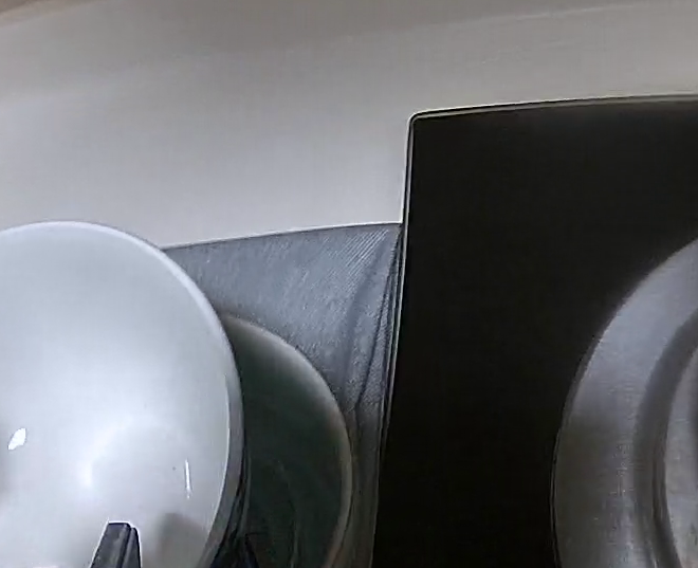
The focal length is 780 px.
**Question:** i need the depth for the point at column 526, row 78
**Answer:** About 0.337 m

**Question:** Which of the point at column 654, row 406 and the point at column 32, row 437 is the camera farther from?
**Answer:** The point at column 654, row 406

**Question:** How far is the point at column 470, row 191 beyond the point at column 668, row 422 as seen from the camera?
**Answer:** About 0.084 m

